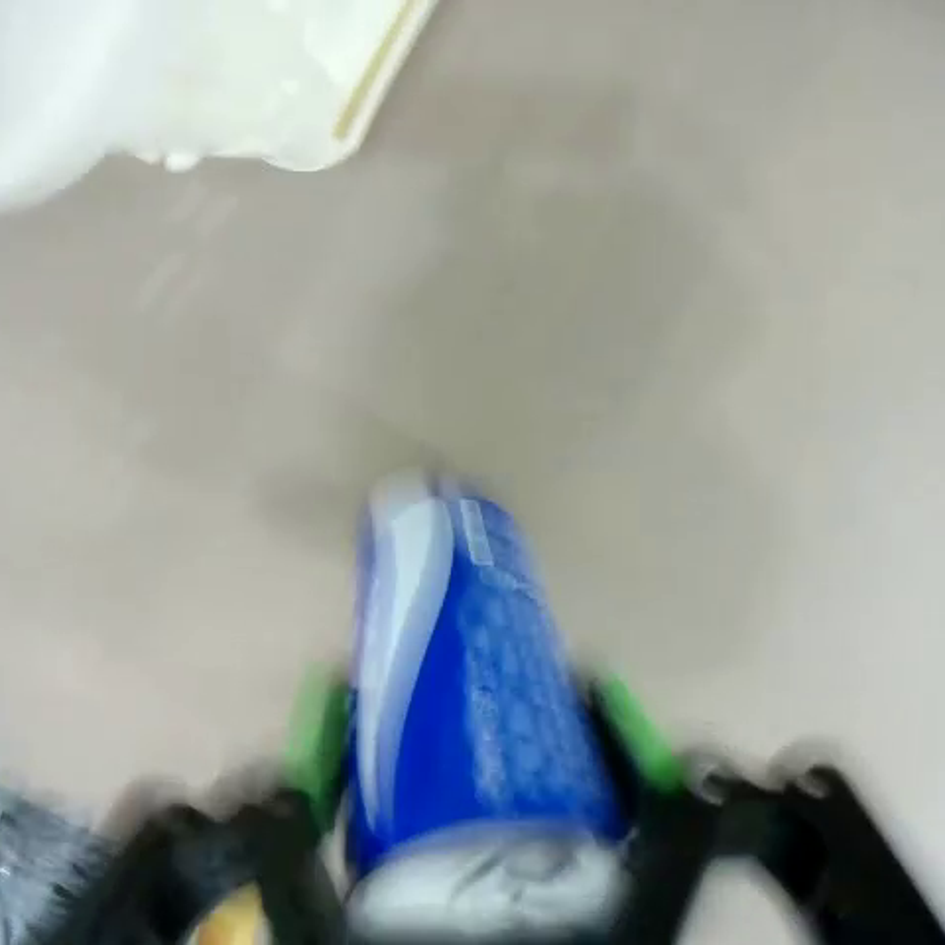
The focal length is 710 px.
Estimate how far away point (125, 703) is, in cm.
27.6
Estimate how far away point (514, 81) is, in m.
0.181
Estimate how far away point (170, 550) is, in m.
0.242
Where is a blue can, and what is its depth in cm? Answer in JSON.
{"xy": [485, 821], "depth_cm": 10.0}
